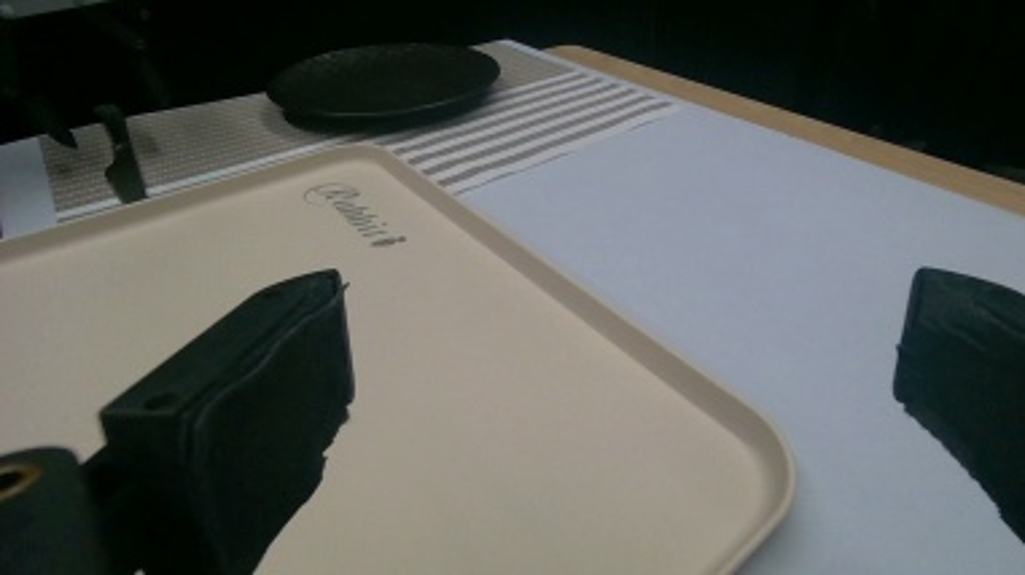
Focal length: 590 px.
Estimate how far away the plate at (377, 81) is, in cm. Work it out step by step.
True size ~ 19.9 cm
Opposite edges: (273, 81), (493, 81)
Size in pixels = 493 - 273 = 220 px
Depth = focal length * true size / size in pixels = 590 * 19.9 / 220 = 53.4 cm
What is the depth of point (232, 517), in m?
0.06
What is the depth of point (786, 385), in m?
0.25
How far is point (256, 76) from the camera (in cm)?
66.8
